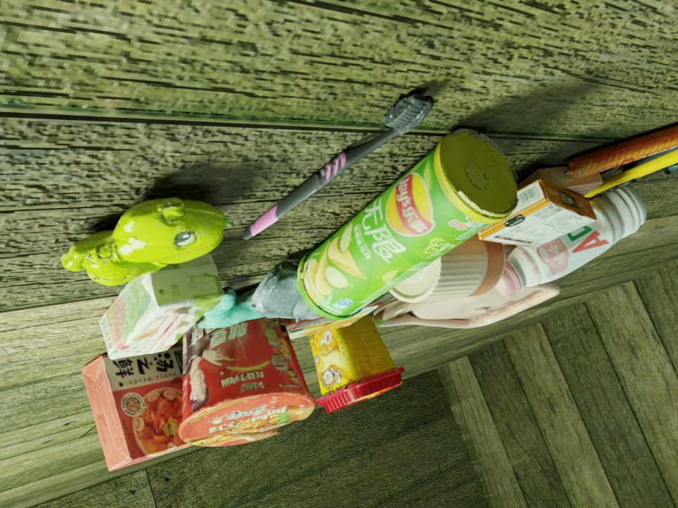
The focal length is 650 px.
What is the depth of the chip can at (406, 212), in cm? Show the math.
Opposite edges: (299, 290), (505, 158)
Actual size across the line of sight ≈ 19.7 cm
Apparent size = sqrt((505 - 299)^2 + (290 - 158)^2) = 245 px
Distance = focal length * actual size / apparent size = 650 * 19.7 / 245 = 52.3 cm
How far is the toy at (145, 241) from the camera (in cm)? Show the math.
Opposite edges: (63, 267), (221, 211)
Actual size across the line of sight ≈ 10.3 cm
Apparent size = sqrt((221 - 63)^2 + (267 - 211)^2) = 168 px
Distance = focal length * actual size / apparent size = 650 * 10.3 / 168 = 39.9 cm
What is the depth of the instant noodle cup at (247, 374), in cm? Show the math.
Opposite edges: (182, 400), (315, 400)
Actual size across the line of sight ≈ 14.1 cm
Apparent size = 315 - 182 = 133 px
Distance = focal length * actual size / apparent size = 650 * 14.1 / 133 = 68.9 cm
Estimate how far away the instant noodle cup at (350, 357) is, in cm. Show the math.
Opposite edges: (317, 401), (404, 370)
Actual size across the line of sight ≈ 14.0 cm
Apparent size = sqrt((404 - 317)^2 + (401 - 370)^2) = 92 px
Distance = focal length * actual size / apparent size = 650 * 14.0 / 92 = 98.9 cm
